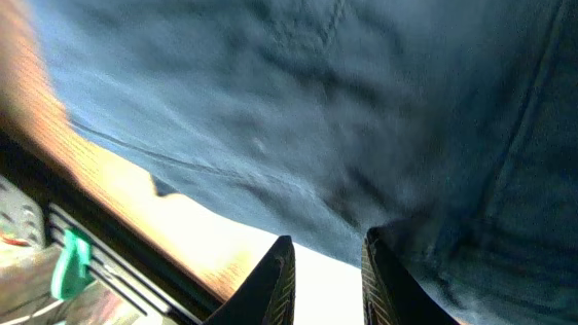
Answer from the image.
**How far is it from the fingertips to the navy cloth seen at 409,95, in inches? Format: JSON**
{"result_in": 2.6}

